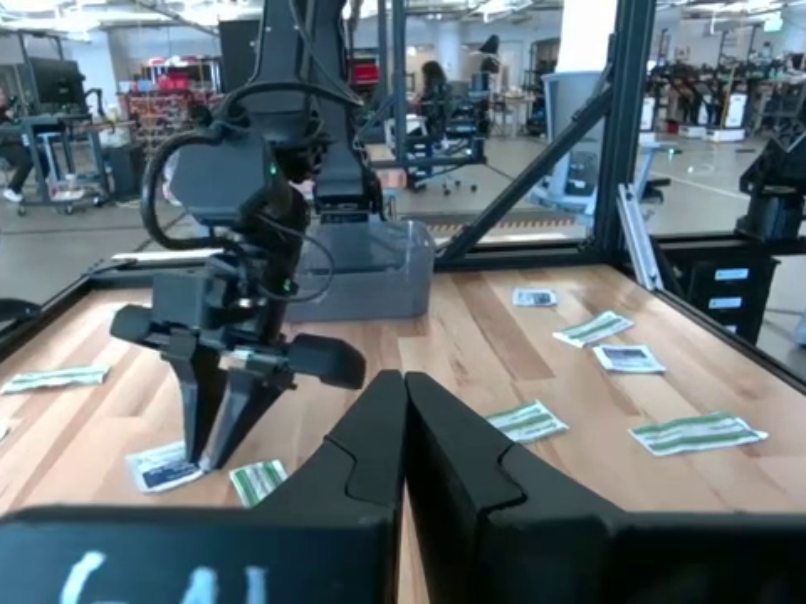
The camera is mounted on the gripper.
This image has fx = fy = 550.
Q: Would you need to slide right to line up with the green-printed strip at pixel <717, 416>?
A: Yes.
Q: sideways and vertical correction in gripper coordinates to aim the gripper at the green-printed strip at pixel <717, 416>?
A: Right: 26.5 cm, down: 16.7 cm.
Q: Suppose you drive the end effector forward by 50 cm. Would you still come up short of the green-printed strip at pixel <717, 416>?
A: No.
